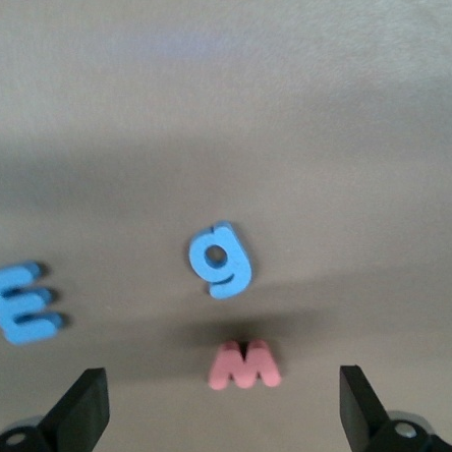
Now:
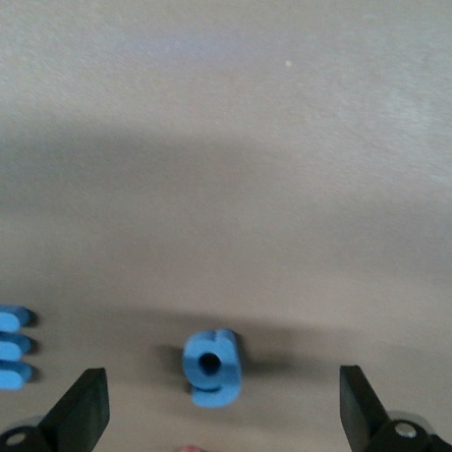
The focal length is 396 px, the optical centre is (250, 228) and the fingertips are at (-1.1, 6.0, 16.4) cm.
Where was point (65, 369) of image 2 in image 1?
[93, 307]
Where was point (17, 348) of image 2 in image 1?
[40, 300]
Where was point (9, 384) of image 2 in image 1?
[44, 333]
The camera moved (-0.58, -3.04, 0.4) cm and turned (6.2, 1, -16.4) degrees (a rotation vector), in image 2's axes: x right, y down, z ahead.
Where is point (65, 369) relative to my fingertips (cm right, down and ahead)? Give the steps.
In image 1: (93, 307)
Lens distortion: small
With the camera's turn undone = (93, 307) rotated by (-6.2, -1, 16.4) degrees = (59, 302)
Parallax in y = 302 − 369 = -67 px
Pixels from centre = 302 − 228 = 74 px
Depth = (focal length × move down − pixels from centre × move ahead) ÷ parallax = (396 × (-3.04) − 74 × 0.4) ÷ (-67) = (-1203.84 − 29.6) ÷ (-67) = -1233.44 ÷ (-67) = 18.4 cm
Right of the camera = (x − centre x) × depth ÷ focal length = (65 − 250) × 18.4 ÷ 396 = -8.6 cm
Down from the camera = (y − centre y) × depth ÷ focal length = (369 − 228) × 18.4 ÷ 396 = 6.6 cm
From the fingertips = (right, down, depth) − fingertips = (-8.6, 6.6, 18.4) − (-1.1, 6.0, 16.4) = (-7.5, 0.6, 2.0) cm
Between the fingers? no
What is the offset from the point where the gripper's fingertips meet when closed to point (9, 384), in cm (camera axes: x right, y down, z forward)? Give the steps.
In image 1: (44, 333)
Lens distortion: small
With the camera's turn undone = (44, 333) rotated by (-6.2, -1, 16.4) degrees = (1, 314)
Parallax in y = 314 − 384 = -70 px
Pixels from centre = 314 − 228 = 86 px
Depth = (focal length × move down − pixels from centre × move ahead) ÷ parallax = (396 × (-3.04) − 86 × 0.4) ÷ (-70) = (-1203.84 − 34.4) ÷ (-70) = -1238.24 ÷ (-70) = 17.7 cm
Right of the camera ≈ -11.0 cm
Down from the camera ≈ 7.0 cm
From the fingertips = (right, down, depth) − fingertips = (-11.0, 7.0, 17.7) − (-1.1, 6.0, 16.4) = (-9.9, 1.0, 1.3) cm
Between the fingers? no
